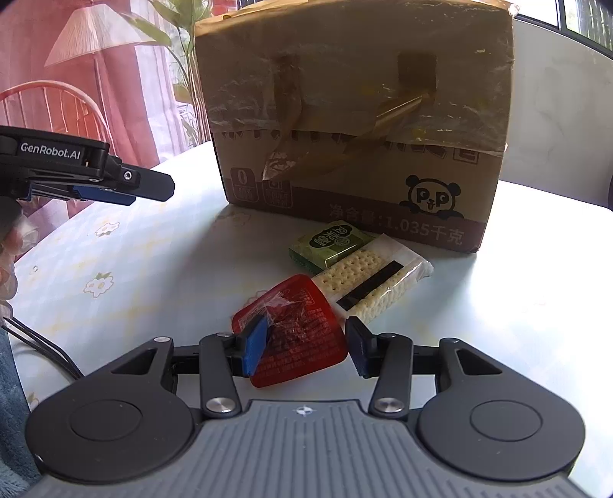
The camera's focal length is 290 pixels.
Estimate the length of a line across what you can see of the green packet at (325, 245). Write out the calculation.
Physical span ≈ 6.1 cm
Edge pixels: (297, 263), (355, 227)
Span in the image = sqrt((355 - 297)^2 + (263 - 227)^2) = 68 px
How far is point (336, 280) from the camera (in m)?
0.20
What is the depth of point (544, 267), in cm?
20.1
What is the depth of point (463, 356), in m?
0.08
